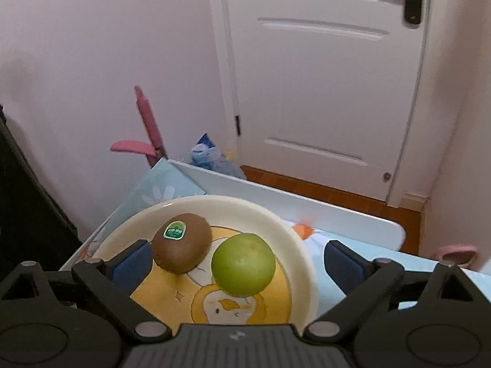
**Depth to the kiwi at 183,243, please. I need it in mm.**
248 millimeters

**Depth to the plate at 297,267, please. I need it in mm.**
239 millimeters

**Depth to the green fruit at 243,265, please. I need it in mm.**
218 millimeters

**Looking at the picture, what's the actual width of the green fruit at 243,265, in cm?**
5.3 centimeters

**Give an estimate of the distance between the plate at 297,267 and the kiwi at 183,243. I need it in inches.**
3.9 inches

